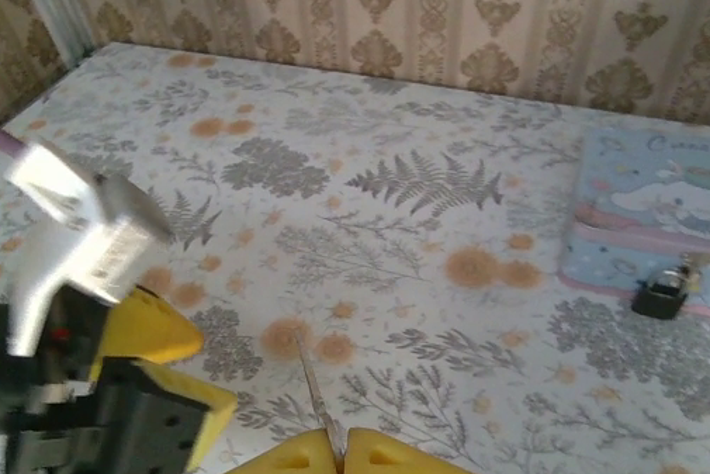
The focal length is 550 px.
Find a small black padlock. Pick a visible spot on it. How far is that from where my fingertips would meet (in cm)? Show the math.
Where the fingertips would meet: pixel (338, 462), depth ≈ 9.3 cm
Small black padlock: pixel (662, 293), depth ≈ 41.7 cm
Forward = object depth − fingertip depth = 41.7 − 9.3 = 32.4 cm
Right of the fingertips ≈ 25.2 cm
Down from the fingertips ≈ -0.5 cm
Total distance = √(forward² + right² + down²) = √(32.4² + 25.2² + (-0.5)²) = 41.0 cm
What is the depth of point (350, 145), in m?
0.616
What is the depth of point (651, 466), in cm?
36.0
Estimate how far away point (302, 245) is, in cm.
52.2
